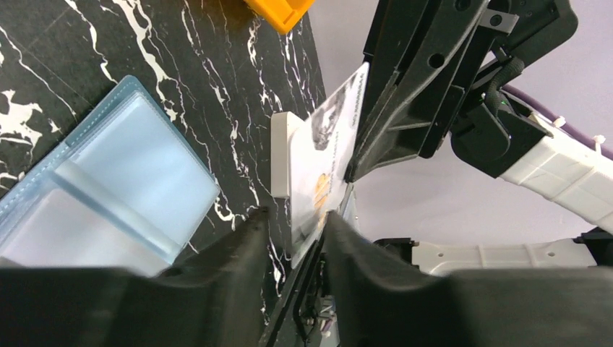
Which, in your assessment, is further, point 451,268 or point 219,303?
point 451,268

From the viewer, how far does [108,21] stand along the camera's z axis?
187mm

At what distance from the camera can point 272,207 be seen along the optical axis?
0.37m

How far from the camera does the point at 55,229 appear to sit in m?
0.14

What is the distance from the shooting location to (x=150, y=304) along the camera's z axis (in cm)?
4.2

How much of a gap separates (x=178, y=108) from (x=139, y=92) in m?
0.06

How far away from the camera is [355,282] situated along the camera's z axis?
2.98 inches

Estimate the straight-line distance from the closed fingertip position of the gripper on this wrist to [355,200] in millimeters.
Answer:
621

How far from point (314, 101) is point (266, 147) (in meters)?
0.21

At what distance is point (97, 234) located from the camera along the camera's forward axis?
0.16 metres

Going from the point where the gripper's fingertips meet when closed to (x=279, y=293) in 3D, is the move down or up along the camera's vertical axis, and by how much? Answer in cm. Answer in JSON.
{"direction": "down", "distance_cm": 12.3}

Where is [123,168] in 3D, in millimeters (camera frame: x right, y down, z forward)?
(-100, -5, 175)

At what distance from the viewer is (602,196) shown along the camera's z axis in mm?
283

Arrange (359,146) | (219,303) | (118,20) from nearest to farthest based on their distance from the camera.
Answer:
(219,303) < (359,146) < (118,20)

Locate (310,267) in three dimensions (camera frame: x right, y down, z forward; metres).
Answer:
(0.014, 0.135, 0.462)

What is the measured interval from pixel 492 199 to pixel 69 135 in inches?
28.10

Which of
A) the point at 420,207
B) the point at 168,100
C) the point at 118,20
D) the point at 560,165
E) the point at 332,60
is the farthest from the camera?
the point at 420,207

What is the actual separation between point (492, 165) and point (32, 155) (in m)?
0.33

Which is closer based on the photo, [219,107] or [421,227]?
[219,107]

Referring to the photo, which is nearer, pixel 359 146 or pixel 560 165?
pixel 359 146

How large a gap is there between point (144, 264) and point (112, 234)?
0.095 feet

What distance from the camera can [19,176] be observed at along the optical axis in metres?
0.14

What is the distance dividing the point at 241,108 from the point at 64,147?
0.611 ft

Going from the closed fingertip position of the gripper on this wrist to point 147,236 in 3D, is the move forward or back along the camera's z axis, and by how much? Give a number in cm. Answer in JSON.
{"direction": "forward", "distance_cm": 4.1}

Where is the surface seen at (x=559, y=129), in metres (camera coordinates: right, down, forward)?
(0.239, -0.044, 0.284)

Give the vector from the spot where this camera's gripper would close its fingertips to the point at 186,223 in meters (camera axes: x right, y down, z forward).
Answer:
(-0.077, 0.015, 0.067)

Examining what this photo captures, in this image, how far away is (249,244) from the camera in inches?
3.86
